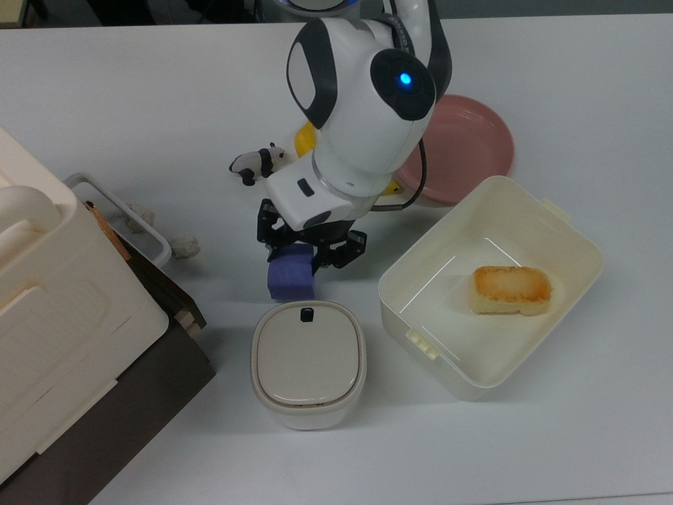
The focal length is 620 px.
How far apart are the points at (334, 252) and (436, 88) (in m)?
0.257
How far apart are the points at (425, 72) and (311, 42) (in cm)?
11.8
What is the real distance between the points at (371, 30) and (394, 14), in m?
0.079
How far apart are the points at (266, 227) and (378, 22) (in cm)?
27.5
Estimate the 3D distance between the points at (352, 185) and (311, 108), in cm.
8.6
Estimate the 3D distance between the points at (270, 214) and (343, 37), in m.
0.242
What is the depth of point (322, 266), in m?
0.830
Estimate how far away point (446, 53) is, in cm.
66.5
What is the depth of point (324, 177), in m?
0.641
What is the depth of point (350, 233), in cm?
77.6
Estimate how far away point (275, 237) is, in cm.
79.5
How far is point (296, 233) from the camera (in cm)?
75.5
